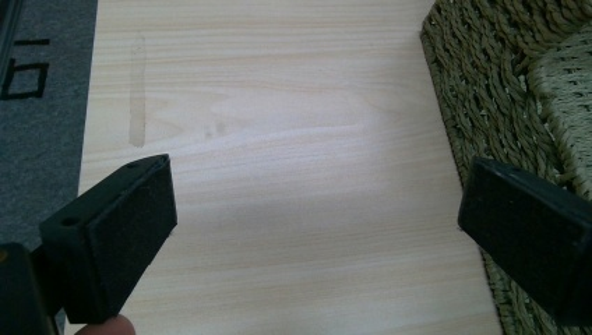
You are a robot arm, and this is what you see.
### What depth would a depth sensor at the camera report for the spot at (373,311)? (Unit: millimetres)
170

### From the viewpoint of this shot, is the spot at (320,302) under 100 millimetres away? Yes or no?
no

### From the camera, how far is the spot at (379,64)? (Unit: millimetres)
225

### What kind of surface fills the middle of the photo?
A pale wood-grain surface

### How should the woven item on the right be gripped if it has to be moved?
Gently, by its rim or edge

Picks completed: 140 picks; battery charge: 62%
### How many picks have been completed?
140 picks

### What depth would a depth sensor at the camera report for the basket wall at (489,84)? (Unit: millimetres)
170

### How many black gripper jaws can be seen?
Two

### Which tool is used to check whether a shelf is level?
A spirit level

